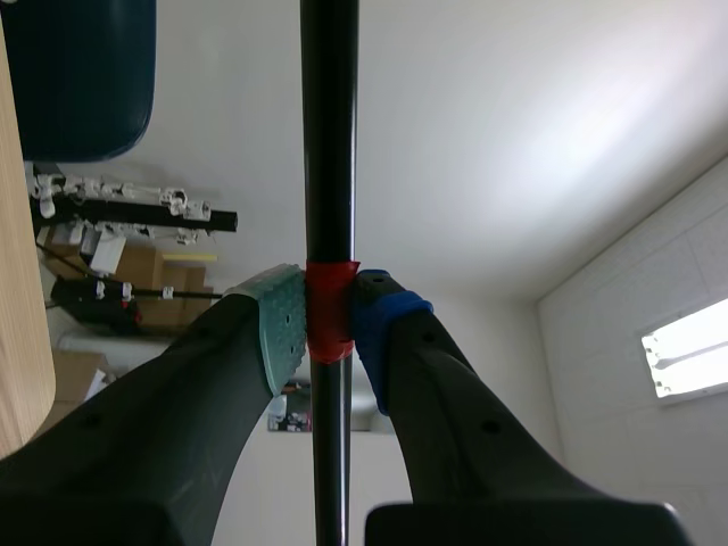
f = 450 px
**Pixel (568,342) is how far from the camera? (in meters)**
2.760 m

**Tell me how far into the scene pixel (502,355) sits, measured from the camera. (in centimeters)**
293.9 cm

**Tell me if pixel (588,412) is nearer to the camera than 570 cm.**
yep

